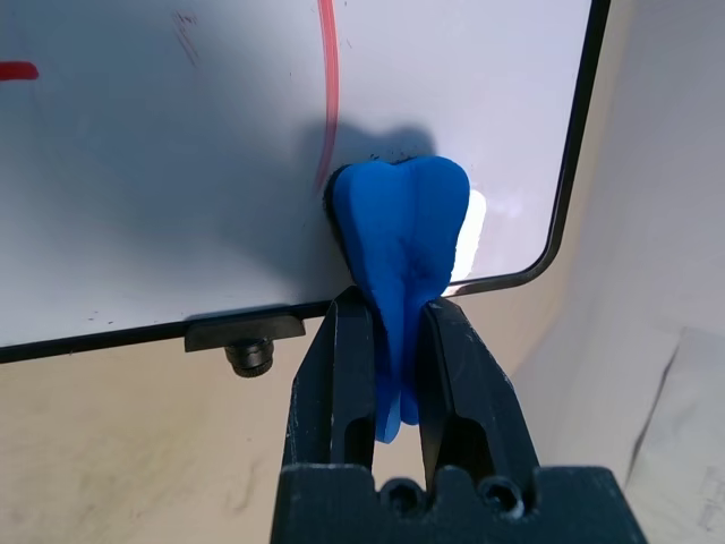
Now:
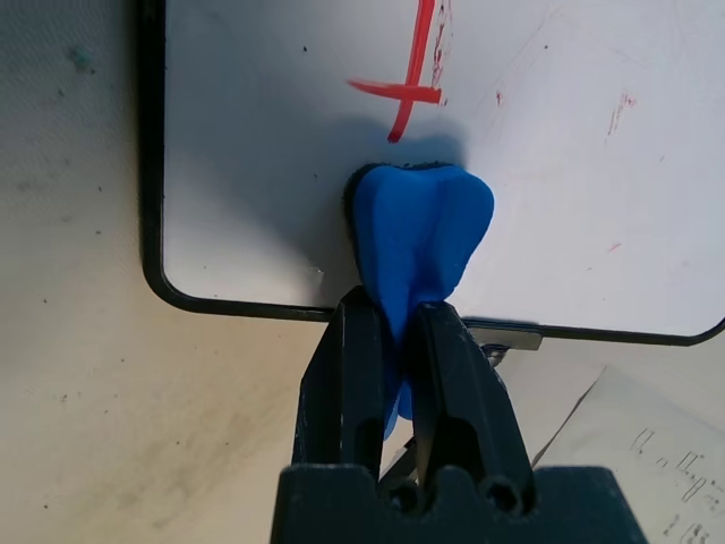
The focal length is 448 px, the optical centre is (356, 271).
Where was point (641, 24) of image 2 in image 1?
out of view
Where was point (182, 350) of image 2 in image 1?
out of view
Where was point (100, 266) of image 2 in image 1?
out of view
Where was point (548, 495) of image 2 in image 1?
on the gripper
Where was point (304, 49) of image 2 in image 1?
out of view
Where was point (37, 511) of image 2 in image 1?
out of view
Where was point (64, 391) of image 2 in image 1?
out of view
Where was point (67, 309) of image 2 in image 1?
out of view
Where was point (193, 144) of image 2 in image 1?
out of view
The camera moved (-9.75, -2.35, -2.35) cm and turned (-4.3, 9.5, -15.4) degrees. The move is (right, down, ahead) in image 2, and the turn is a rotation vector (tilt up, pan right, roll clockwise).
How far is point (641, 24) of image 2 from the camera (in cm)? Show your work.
Same point in image 1: out of view, so can't triangulate
Estimated depth ~ 11.1 cm
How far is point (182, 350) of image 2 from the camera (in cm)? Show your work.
Same point in image 1: out of view, so can't triangulate
Estimated depth ~ 14.6 cm
